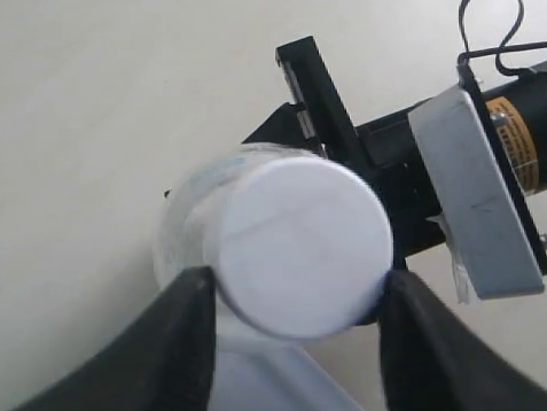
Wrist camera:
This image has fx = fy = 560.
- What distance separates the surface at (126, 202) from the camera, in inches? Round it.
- About 13 inches
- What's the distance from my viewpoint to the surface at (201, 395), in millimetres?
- About 109 millimetres
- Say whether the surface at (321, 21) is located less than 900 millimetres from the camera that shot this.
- Yep
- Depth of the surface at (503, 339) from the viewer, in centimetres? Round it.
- About 36 centimetres
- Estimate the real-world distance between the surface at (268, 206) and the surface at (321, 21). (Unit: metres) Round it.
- About 0.30 metres
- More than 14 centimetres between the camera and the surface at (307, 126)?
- Yep
